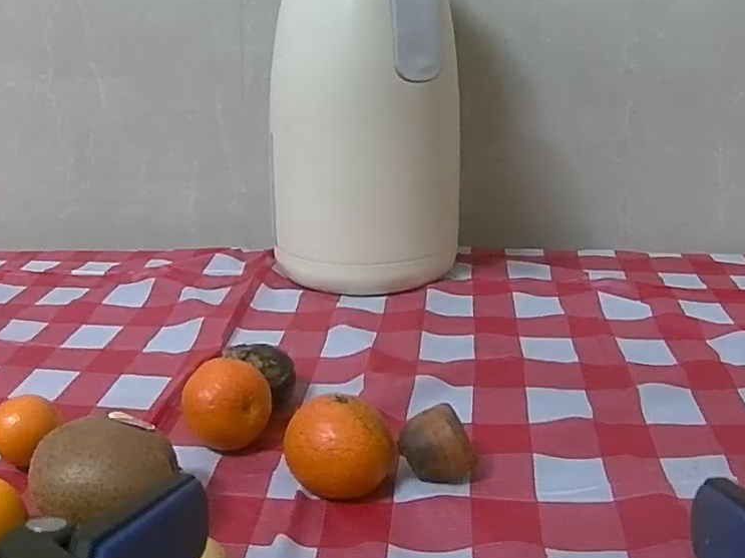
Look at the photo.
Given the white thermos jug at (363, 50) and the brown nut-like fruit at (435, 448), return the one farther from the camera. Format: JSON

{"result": "white thermos jug"}

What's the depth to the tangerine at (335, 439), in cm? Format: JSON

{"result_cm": 27.2}

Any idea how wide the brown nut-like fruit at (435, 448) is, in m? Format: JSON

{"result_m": 0.026}

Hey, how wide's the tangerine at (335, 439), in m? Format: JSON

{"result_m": 0.040}

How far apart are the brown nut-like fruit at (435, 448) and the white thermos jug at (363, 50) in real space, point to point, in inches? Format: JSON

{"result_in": 10.0}

